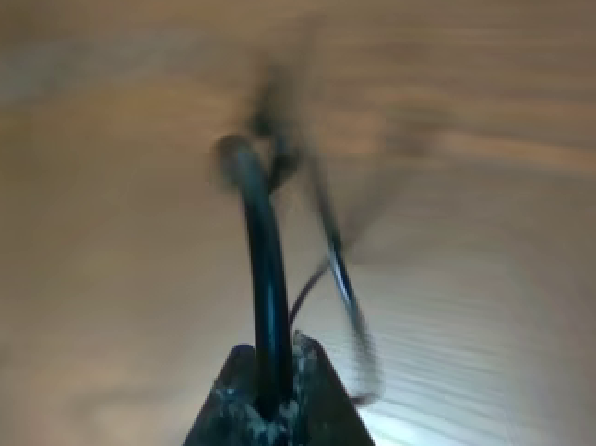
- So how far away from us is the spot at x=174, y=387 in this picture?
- It's 44.8 cm away.
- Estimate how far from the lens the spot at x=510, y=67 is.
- The depth is 36.6 cm.
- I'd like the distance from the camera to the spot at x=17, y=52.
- I'd estimate 51.8 cm.
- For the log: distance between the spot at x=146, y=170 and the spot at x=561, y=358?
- They're about 31.3 cm apart.
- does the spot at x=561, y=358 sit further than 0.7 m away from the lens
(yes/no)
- no
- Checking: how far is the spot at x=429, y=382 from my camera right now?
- Roughly 38.1 cm.
